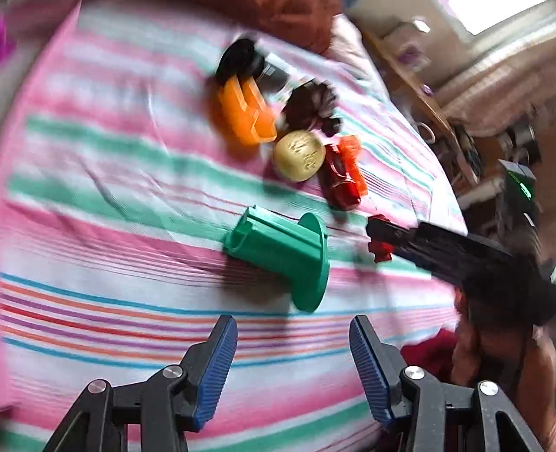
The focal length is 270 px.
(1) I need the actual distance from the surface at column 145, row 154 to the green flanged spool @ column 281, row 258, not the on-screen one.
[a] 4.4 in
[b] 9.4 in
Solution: [a] 4.4 in
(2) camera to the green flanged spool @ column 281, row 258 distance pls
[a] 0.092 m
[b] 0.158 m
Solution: [b] 0.158 m
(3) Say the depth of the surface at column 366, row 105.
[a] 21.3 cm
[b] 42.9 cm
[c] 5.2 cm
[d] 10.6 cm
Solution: [b] 42.9 cm
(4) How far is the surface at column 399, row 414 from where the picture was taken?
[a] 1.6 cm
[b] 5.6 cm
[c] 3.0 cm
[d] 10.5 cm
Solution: [b] 5.6 cm
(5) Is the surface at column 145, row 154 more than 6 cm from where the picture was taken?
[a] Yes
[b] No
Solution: [a] Yes
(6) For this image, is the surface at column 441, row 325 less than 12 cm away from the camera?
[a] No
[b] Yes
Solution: [a] No
